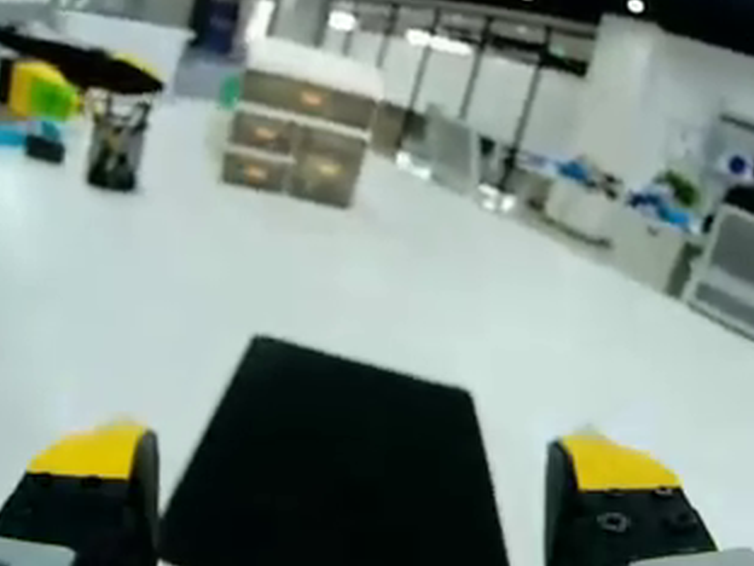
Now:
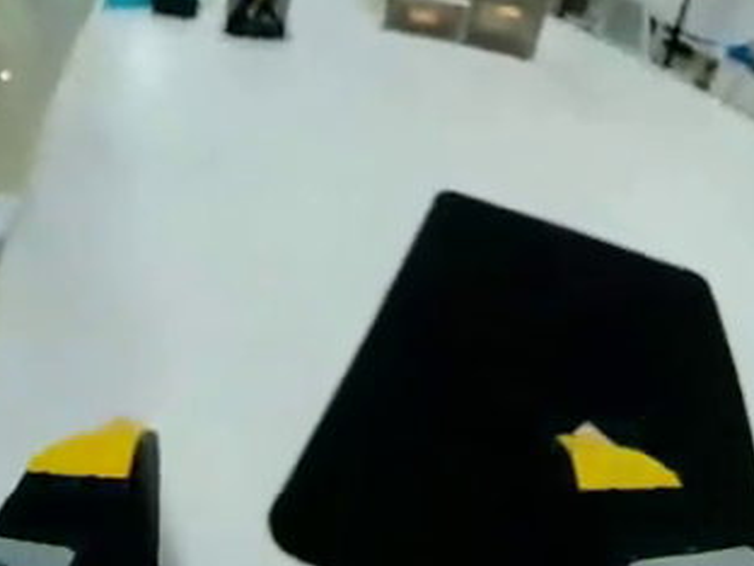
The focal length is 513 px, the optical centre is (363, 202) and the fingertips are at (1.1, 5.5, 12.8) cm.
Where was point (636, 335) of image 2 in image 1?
[404, 439]
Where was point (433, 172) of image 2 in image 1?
[252, 320]
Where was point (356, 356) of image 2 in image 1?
[197, 452]
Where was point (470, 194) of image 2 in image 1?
[278, 337]
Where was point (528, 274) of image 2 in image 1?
[319, 398]
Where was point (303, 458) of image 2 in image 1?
[172, 503]
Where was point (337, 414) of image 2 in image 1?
[191, 484]
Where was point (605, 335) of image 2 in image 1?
[378, 440]
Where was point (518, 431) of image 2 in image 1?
[342, 493]
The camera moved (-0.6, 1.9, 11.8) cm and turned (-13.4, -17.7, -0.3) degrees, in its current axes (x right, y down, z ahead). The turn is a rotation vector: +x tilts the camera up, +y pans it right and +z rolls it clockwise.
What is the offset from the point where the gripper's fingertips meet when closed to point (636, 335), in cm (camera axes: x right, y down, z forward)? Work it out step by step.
Same point in image 1: (404, 439)
Lens distortion: too large to triangulate
Depth ≈ 24.0 cm
Right of the camera ≈ 14.7 cm
Down from the camera ≈ 7.1 cm
From the fingertips = (right, down, depth) - fingertips = (14.7, 7.1, 24.0) - (1.1, 5.5, 12.8) = (13.6, 1.6, 11.2) cm
Between the fingers? no
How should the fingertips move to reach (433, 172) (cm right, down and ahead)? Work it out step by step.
Same point in image 1: (252, 320)
Lens distortion: too large to triangulate
Depth ≈ 35.9 cm
Right of the camera = (x - centre x) * depth / focal length = (433 - 363) * 35.9 / 513 = 4.9 cm
Down from the camera = (y - centre y) * depth / focal length = (172 - 202) * 35.9 / 513 = -2.1 cm
From the fingertips = (right, down, depth) - fingertips = (4.9, -2.1, 35.9) - (1.1, 5.5, 12.8) = (3.8, -7.6, 23.1) cm
Between the fingers? no
